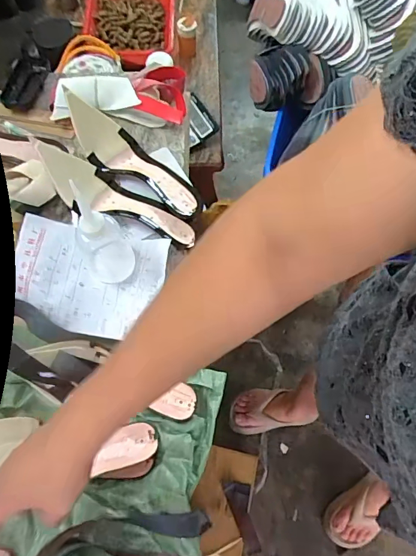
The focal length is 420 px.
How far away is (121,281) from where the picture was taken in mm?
583

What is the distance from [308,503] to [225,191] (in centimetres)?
101.6

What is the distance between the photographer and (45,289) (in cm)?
57.0

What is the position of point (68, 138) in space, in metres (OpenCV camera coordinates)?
(-0.221, -0.221, 0.669)

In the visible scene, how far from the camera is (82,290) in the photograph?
1.891ft

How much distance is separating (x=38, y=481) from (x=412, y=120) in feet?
1.160

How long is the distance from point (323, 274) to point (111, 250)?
374 millimetres

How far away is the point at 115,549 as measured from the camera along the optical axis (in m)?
0.481

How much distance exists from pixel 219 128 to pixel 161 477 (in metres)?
0.778

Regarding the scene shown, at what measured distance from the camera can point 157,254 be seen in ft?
1.879

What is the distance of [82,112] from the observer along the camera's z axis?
59.9 centimetres

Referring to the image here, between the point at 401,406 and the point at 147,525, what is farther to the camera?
the point at 147,525

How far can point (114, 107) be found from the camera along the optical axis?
26.51 inches

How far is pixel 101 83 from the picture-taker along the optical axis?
0.674 metres

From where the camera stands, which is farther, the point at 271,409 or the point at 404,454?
the point at 271,409

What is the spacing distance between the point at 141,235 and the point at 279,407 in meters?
0.749

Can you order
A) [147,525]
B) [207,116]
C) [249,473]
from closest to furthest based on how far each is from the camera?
[147,525], [249,473], [207,116]

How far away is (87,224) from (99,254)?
112mm

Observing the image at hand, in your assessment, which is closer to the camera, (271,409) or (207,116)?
(207,116)

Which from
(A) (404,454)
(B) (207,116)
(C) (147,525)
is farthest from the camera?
(B) (207,116)

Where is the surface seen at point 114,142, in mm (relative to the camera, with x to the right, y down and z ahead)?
(-140, -203, 631)

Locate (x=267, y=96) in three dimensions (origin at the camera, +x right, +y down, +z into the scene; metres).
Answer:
(0.122, -0.370, 0.860)

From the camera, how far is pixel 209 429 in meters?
0.558
